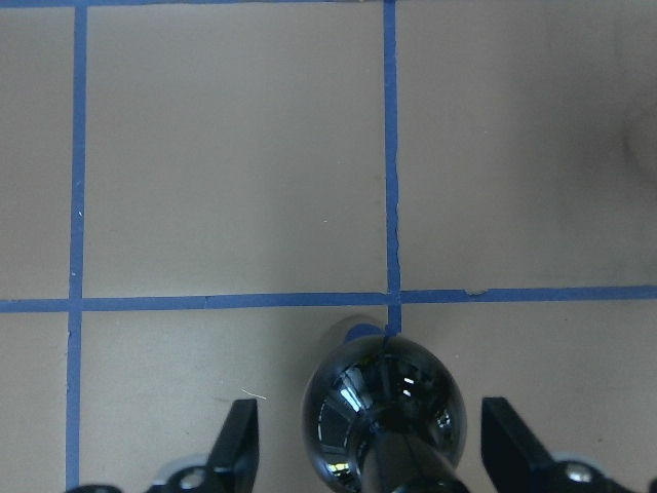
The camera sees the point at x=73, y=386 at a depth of 0.358 meters.
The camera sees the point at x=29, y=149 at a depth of 0.369 meters.
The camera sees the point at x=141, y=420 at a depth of 0.357 meters.
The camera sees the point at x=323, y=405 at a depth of 0.199 meters.
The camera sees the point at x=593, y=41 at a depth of 0.376 meters.
